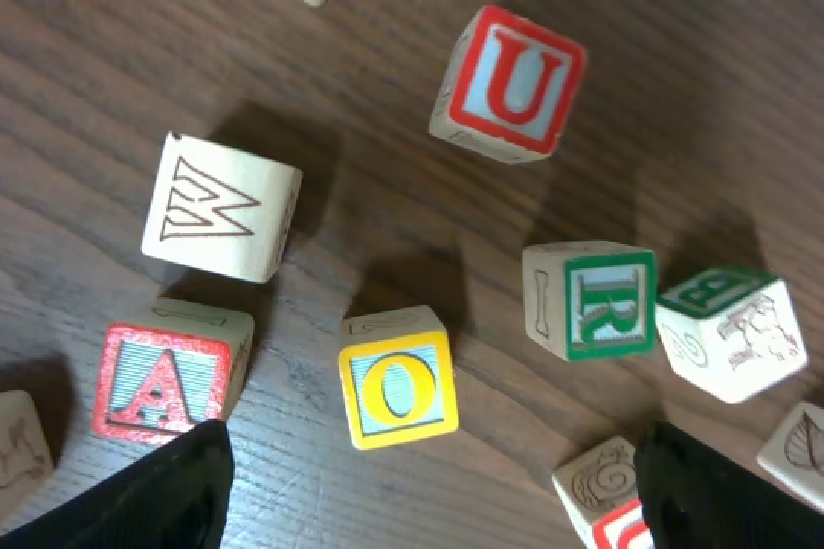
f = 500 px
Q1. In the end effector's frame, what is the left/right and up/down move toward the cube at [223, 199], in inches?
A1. left: 1.9 inches, up: 1.5 inches

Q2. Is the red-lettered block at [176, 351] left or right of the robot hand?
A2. left

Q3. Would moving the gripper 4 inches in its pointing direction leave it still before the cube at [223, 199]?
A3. no

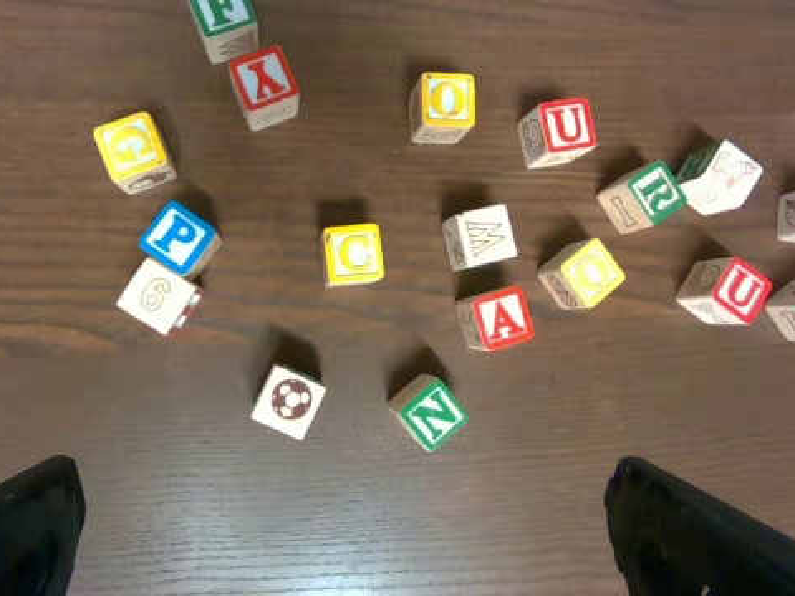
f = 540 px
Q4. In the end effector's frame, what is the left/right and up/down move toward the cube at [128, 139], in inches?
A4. left: 4.3 inches, up: 0.9 inches

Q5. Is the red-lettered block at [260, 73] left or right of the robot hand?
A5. left

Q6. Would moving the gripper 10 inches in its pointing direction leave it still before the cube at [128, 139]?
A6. no

